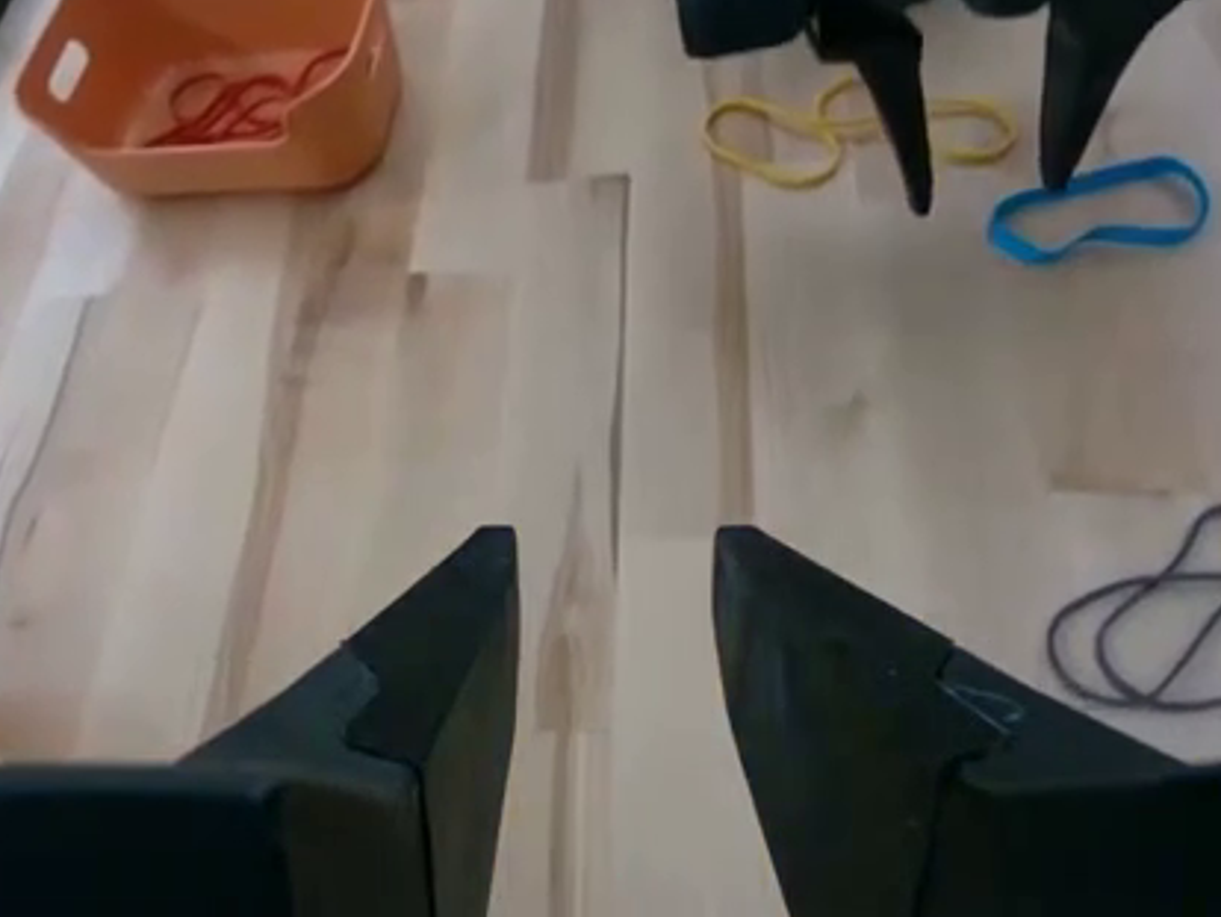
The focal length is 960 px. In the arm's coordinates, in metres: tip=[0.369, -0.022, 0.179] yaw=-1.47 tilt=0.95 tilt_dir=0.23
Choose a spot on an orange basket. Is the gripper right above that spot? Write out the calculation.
Orange basket: pixel (210, 81)
Where the gripper would land: (690, 836)
Offset right in the picture: about -0.197 m
Offset up in the picture: about 0.336 m
Picture right, in the arm's axes = (cos(yaw), sin(yaw)) = (cos(-1.47), sin(-1.47)) = (0.101, -0.995)
Picture up, in the arm's axes = (-sin(yaw), cos(yaw)) = (0.995, 0.101)
Move = offset right * picture right + offset up * picture up = -0.197 * (0.101, -0.995) + 0.336 * (0.995, 0.101) = (0.314, 0.230) m
New position = tip + move = (0.369, -0.022) + (0.314, 0.230) = (0.683, 0.208) m
Length of the move = sqrt(0.314^2 + 0.230^2) = 0.389 m
Lined up (within 0.02 m)? 0.389 >= 0.02, so no
